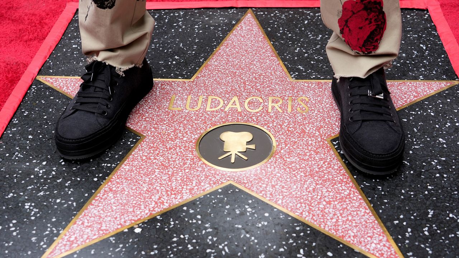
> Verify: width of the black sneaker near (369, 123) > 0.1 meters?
yes
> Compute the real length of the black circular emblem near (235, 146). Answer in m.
0.17
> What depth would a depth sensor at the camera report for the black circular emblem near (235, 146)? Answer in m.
1.38
